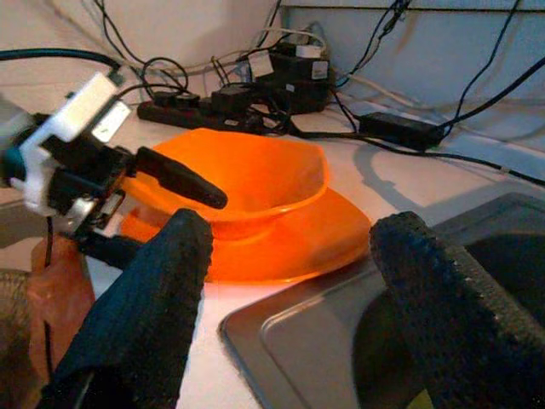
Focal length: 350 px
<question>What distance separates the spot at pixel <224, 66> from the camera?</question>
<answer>About 792mm from the camera.</answer>
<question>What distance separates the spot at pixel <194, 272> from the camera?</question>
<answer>About 85mm from the camera.</answer>
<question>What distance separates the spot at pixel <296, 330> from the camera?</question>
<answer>About 234mm from the camera.</answer>
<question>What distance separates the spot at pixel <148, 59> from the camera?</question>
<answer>About 708mm from the camera.</answer>
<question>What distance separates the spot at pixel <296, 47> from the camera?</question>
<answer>About 687mm from the camera.</answer>
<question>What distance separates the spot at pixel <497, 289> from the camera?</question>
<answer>About 66mm from the camera.</answer>
